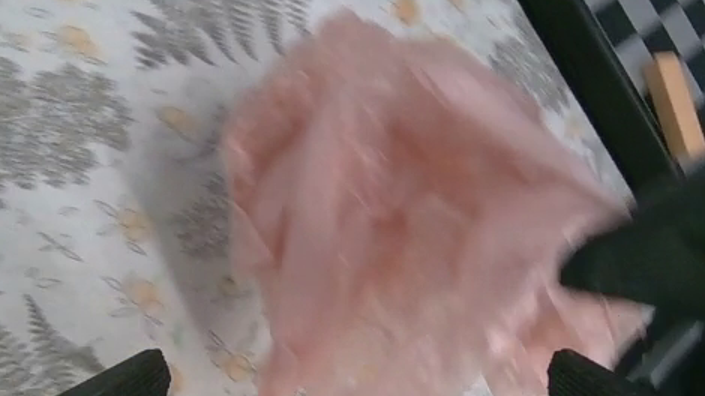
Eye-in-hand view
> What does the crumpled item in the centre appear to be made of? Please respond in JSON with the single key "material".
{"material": "thin plastic film or sheer fabric"}
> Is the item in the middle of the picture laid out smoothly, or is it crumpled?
It is crumpled.
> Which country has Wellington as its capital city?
Wellington is the capital city of New Zealand.
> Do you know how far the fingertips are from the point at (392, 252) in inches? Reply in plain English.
Something like 3.1 inches.
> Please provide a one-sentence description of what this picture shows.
A crumpled, translucent pink item lies on a pale surface patterned with grey ferns and yellowish flowers, with dark gripper parts visible at the edges of the blurry view.
